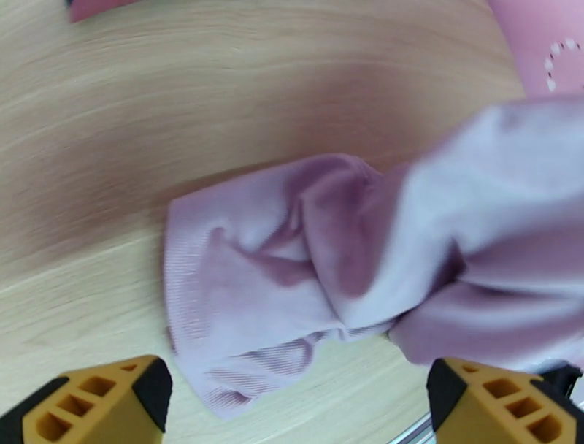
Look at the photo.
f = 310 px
Point (514, 282) is at a depth of 148 mm.
Between point (64, 242) and point (312, 74), the one that lies farther from the camera is point (312, 74).
The direct distance between point (88, 13) and point (312, 74) works out to 178 mm.
